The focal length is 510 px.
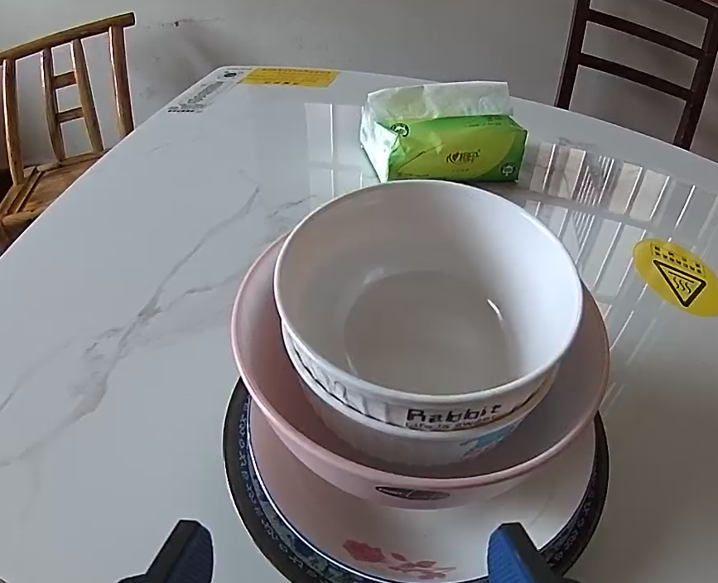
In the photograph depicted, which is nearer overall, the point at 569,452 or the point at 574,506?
the point at 574,506

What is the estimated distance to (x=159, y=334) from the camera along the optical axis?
325 mm

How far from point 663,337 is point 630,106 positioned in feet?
3.32

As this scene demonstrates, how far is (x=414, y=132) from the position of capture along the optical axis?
1.418ft

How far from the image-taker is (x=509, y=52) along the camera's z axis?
42.78 inches

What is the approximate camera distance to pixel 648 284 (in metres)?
0.38

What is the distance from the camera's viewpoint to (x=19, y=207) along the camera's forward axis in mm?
1051

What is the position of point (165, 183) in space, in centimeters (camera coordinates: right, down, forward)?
(-18.8, -11.3, 47.0)

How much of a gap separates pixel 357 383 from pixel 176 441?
162 millimetres

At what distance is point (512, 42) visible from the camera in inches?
42.02

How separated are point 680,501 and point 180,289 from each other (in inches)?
14.40

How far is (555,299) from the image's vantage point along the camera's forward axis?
0.625ft

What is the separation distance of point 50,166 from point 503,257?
138.1 cm

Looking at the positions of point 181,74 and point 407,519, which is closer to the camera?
point 407,519

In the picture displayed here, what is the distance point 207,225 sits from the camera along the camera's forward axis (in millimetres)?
414

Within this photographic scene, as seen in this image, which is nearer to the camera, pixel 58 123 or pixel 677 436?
pixel 677 436

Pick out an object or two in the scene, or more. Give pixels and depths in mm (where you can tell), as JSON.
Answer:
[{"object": "white marble table", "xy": [67, 358], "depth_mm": 310}, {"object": "white bowl marked Rabbit", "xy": [427, 316], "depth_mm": 227}, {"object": "green tissue pack", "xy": [444, 146], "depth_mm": 427}, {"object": "red flower", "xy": [367, 551], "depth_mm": 197}, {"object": "yellow warning sticker", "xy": [678, 289], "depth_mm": 378}, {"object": "pink bowl", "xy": [423, 478]}]

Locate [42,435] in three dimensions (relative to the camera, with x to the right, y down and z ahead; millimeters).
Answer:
(-200, 82, 265)
